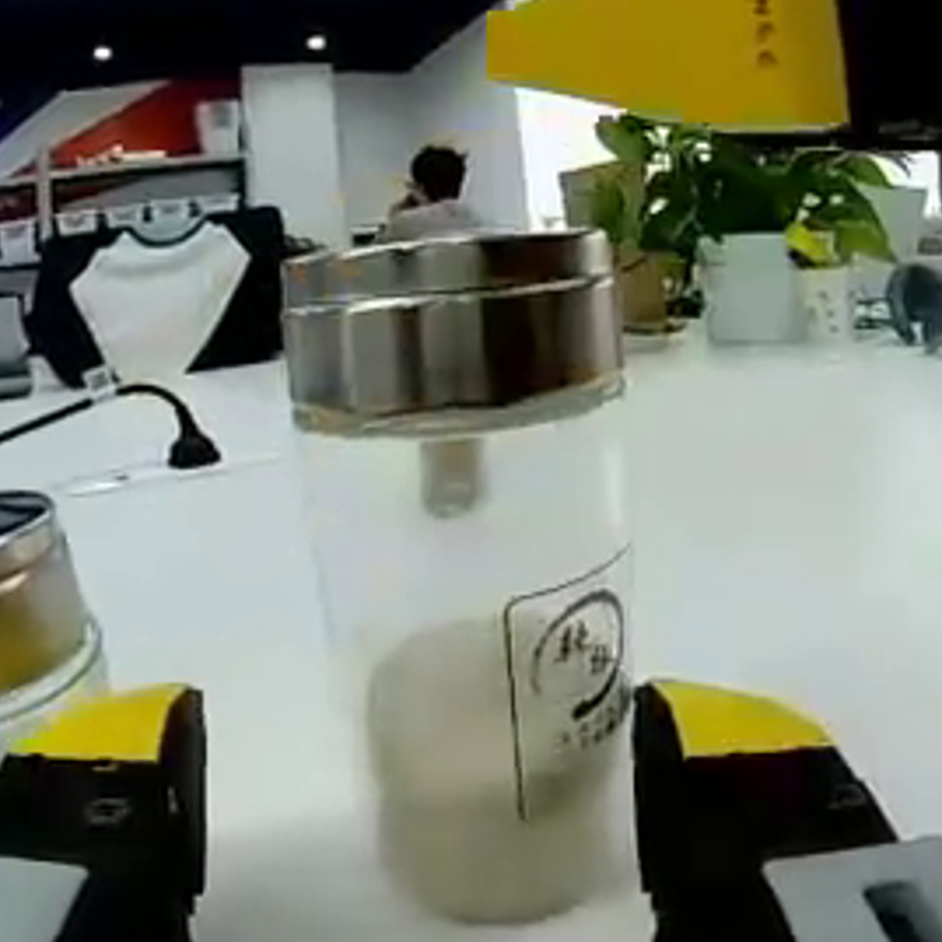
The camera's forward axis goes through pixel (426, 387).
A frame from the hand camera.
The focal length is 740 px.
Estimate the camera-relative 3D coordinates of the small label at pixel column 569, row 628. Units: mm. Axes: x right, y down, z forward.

(21, 38, 102)

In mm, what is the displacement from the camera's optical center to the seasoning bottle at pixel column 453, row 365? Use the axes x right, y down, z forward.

(3, -1, 96)

